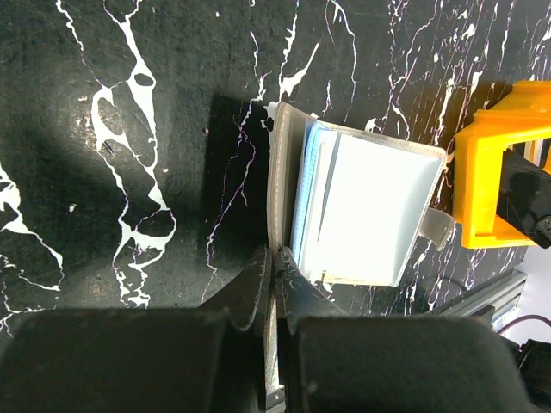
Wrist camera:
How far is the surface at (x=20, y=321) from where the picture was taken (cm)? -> 12.8 cm
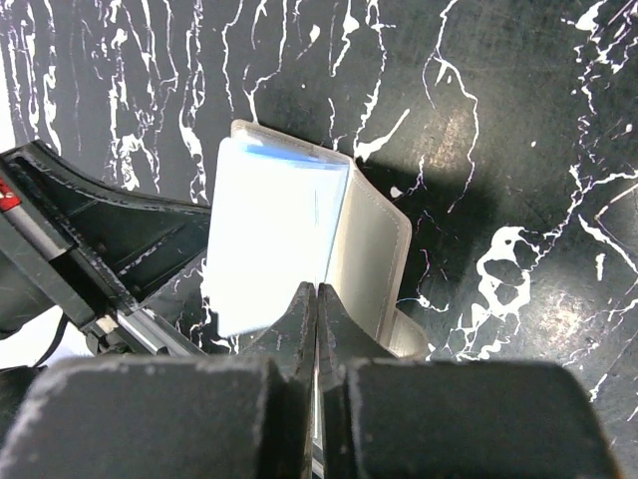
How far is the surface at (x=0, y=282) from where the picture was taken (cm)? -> 18.5 cm
